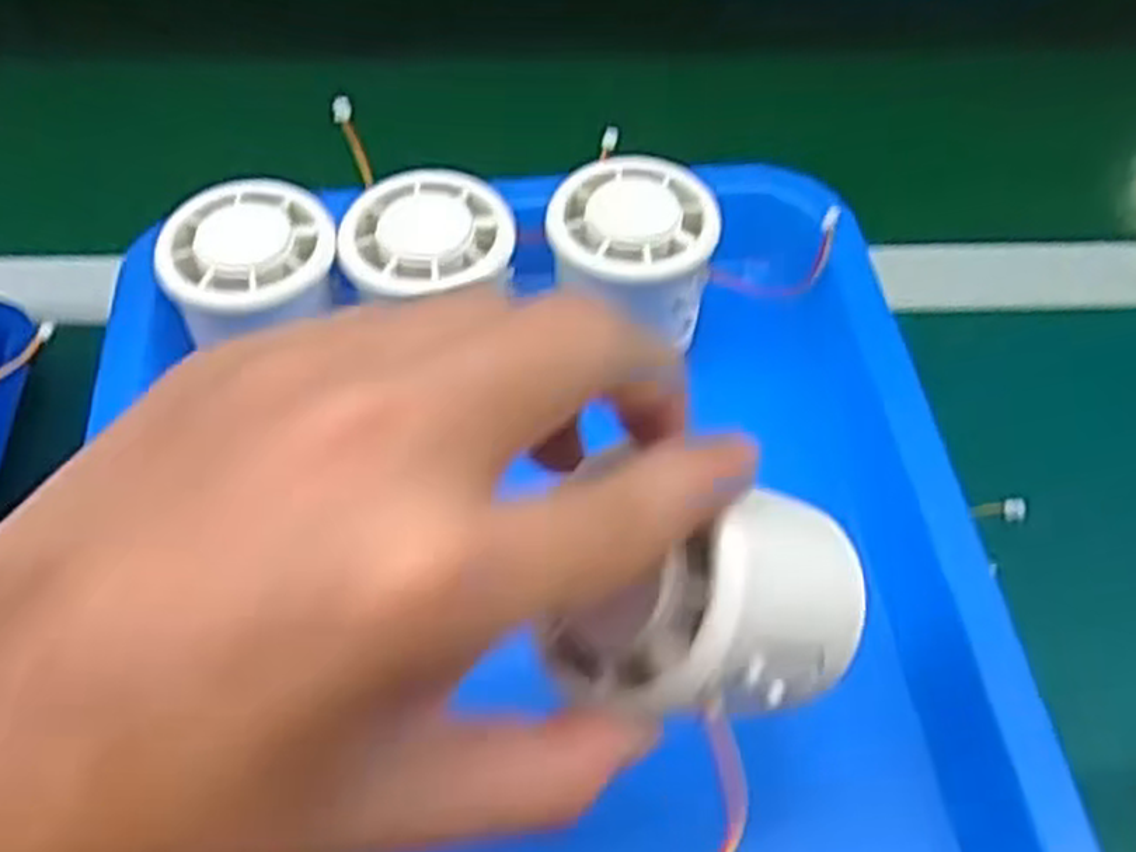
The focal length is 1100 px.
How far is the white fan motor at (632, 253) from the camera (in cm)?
38.1
